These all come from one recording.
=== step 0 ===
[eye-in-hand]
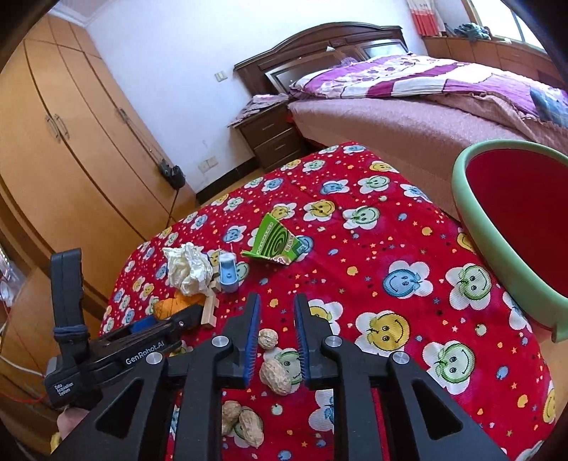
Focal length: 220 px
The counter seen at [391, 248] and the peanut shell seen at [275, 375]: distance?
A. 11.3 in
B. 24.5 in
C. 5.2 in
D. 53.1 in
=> C.
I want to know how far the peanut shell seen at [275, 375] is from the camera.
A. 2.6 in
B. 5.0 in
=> B.
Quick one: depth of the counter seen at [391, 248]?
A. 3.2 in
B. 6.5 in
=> B.
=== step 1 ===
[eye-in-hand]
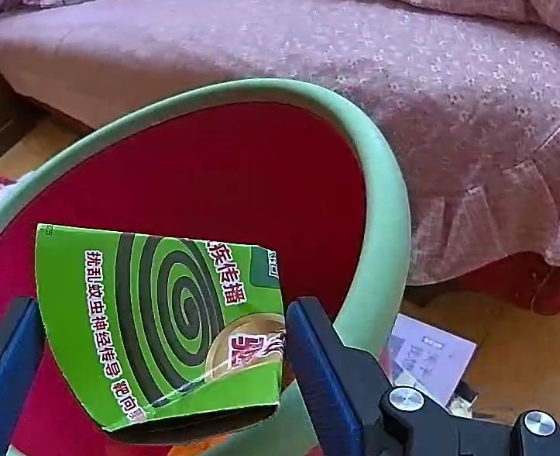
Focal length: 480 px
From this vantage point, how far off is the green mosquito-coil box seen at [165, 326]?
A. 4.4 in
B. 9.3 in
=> A.
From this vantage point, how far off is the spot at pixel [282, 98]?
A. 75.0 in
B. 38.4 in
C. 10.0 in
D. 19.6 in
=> C.
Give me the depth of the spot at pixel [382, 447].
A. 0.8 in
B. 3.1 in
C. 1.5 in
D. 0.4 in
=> B.
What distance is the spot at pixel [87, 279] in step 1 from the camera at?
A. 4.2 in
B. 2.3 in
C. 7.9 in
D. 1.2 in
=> A.
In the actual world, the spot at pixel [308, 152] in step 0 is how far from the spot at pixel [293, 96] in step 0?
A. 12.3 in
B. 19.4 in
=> B.
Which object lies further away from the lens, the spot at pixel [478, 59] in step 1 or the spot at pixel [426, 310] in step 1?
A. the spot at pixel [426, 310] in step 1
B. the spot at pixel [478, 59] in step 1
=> A.
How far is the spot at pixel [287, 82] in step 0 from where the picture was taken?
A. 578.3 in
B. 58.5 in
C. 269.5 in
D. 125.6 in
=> B.
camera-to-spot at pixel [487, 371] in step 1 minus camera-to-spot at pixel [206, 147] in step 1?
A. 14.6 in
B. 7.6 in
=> A.
